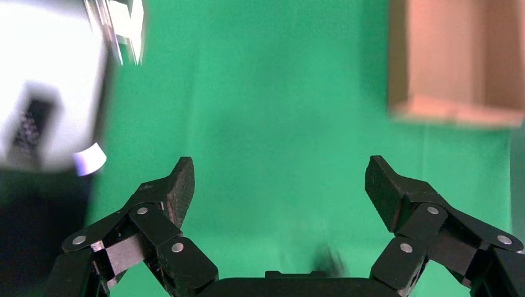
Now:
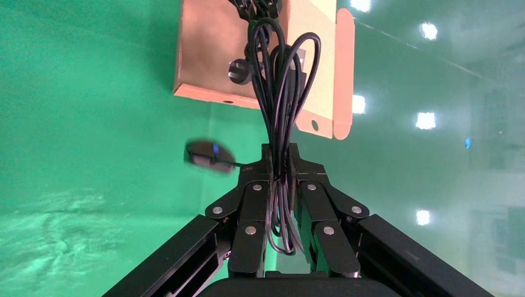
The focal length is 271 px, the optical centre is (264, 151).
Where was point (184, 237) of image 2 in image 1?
on the gripper
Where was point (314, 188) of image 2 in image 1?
on the gripper
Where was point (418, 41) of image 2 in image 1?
out of view
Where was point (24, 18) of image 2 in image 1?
[258, 39]
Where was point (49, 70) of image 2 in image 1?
[277, 86]
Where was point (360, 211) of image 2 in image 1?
on the gripper
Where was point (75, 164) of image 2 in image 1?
[301, 180]
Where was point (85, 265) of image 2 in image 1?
hidden
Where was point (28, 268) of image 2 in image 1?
hidden
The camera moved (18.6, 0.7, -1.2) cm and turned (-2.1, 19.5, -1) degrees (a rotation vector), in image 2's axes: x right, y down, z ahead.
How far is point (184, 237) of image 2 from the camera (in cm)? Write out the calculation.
Same point in image 1: it moves with the camera, so can't triangulate
Depth by eye ≈ 8.8 cm
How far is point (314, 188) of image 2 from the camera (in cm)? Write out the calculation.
Same point in image 1: it moves with the camera, so can't triangulate
Depth by eye ≈ 11.5 cm
